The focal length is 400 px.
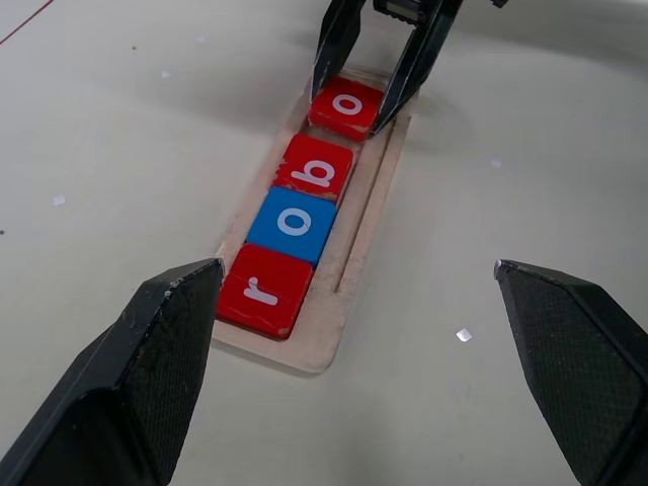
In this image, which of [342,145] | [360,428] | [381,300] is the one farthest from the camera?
[342,145]

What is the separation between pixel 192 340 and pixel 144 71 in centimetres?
20.0

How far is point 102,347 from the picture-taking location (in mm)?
63

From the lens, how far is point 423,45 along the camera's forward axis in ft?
0.612

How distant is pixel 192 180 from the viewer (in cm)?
19.1

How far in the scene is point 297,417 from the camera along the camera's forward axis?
144 mm

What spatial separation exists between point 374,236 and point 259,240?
5.2 cm

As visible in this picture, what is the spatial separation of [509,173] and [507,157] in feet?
0.035

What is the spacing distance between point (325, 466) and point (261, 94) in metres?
0.183

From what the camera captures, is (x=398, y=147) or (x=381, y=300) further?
(x=398, y=147)

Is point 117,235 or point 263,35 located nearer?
point 117,235

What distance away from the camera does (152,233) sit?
0.177m

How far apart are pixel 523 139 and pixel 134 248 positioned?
204 mm

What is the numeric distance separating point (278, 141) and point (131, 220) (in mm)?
80

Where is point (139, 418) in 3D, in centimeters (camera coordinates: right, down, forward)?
(-2.9, 2.7, 6.1)

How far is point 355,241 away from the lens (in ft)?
0.581

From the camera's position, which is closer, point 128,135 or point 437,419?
point 437,419

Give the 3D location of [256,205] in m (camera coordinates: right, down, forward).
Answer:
(-0.031, -0.018, 0.183)

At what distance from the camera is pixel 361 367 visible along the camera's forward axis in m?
0.154

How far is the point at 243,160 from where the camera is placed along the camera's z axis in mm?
199

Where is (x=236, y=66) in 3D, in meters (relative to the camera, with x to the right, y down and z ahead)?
(-0.050, -0.103, 0.229)

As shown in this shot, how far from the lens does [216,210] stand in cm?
18.4

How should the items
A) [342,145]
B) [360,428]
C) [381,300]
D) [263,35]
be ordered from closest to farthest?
[360,428] → [381,300] → [342,145] → [263,35]
